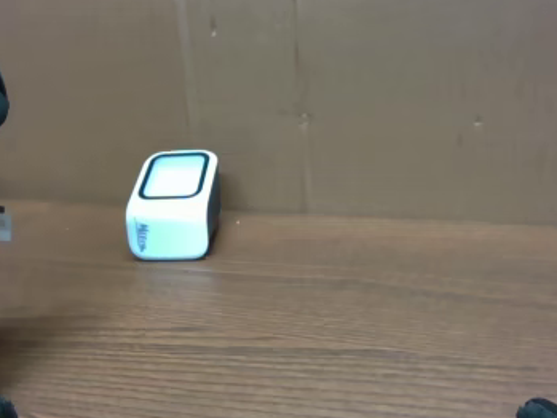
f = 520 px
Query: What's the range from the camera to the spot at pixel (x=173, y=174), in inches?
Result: The depth is 23.4 inches.
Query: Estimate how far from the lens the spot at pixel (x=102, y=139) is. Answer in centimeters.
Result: Depth: 71.7 centimeters.
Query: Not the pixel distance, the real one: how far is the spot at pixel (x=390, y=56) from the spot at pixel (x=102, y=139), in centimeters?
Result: Just about 39.8 centimeters.
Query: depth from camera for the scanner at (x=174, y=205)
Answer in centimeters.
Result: Close to 55.3 centimeters.
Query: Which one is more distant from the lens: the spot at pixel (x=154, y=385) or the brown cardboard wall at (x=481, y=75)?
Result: The brown cardboard wall at (x=481, y=75) is more distant.
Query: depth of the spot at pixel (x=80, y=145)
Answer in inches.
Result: It's about 28.8 inches away.
